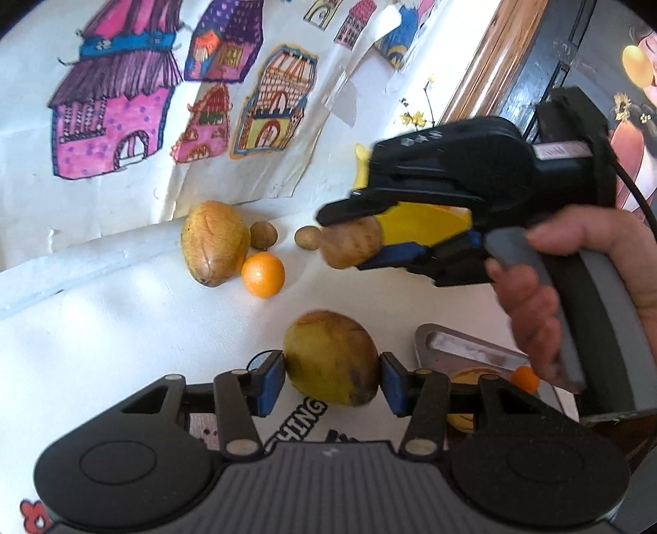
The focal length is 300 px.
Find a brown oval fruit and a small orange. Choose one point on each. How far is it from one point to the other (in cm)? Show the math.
Brown oval fruit: at (215, 232), depth ≈ 19.6 cm
Small orange: at (263, 271), depth ≈ 21.7 cm
Gap in the image plane ≈ 4.0 cm
Depth gap = 21.7 - 19.6 = 2.1 cm
Straight-line distance = √(gap in the image plane² + depth gap²) = √(4.0² + 2.1²) = 4.5 cm
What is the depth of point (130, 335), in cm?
15.1
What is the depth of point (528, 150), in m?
0.112
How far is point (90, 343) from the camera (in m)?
0.131
